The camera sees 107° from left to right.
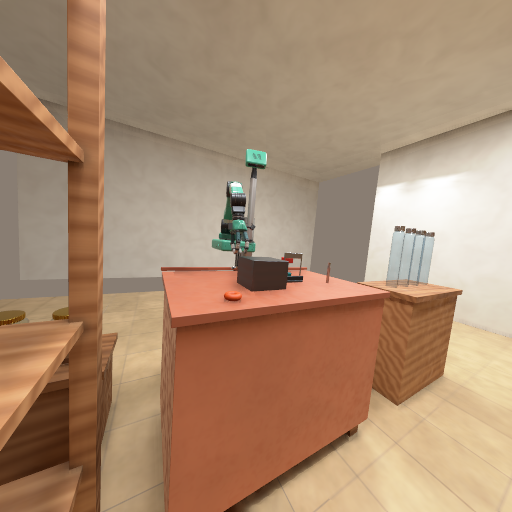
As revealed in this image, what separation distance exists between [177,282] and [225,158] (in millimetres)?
4680

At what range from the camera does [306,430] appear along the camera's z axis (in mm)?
818

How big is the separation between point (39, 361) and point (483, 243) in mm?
4461

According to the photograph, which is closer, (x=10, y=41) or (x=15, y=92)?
(x=15, y=92)

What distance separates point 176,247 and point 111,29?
329.3cm

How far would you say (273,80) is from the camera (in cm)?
243.0

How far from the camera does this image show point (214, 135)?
3.88 metres

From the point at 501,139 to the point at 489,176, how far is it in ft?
1.62

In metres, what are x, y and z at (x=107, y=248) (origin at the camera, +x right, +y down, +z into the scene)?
(-2.997, -0.151, 3.821)

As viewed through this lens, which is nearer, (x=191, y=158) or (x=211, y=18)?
(x=211, y=18)

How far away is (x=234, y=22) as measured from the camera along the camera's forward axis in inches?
71.30

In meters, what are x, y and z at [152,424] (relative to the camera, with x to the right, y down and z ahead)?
(-0.558, 0.909, 1.021)

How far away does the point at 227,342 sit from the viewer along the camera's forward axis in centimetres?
58.7

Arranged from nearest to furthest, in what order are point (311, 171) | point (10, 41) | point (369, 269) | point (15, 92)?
point (15, 92) < point (10, 41) < point (369, 269) < point (311, 171)

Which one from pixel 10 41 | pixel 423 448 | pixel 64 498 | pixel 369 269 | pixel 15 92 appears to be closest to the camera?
pixel 15 92

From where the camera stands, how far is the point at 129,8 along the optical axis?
1767 millimetres

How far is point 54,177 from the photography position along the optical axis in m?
3.35

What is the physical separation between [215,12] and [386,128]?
2.97 metres

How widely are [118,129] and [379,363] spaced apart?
5.36 metres

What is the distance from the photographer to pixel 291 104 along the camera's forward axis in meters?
2.83

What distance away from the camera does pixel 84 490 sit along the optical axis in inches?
21.85

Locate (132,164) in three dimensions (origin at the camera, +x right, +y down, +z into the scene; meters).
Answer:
(-2.516, -1.864, 3.856)

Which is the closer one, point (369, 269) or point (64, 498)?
point (64, 498)
